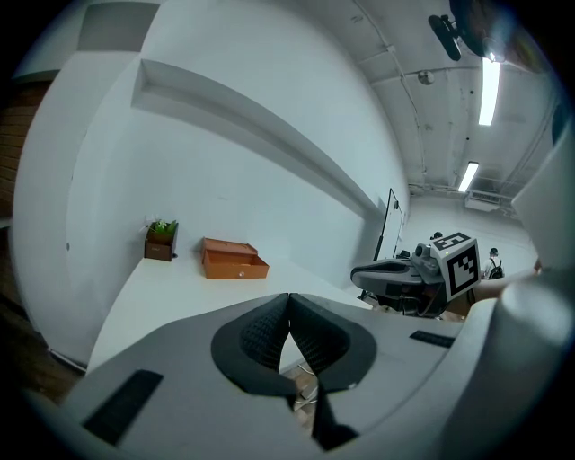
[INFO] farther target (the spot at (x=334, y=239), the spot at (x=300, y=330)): the spot at (x=334, y=239)
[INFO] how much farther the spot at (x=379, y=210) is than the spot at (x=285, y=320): 63.7 inches
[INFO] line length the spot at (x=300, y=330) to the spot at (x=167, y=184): 28.6 inches
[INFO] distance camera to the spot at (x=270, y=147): 29.8 inches
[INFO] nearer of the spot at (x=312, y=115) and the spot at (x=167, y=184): the spot at (x=167, y=184)
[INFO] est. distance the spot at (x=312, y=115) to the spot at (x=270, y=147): 13.4 inches
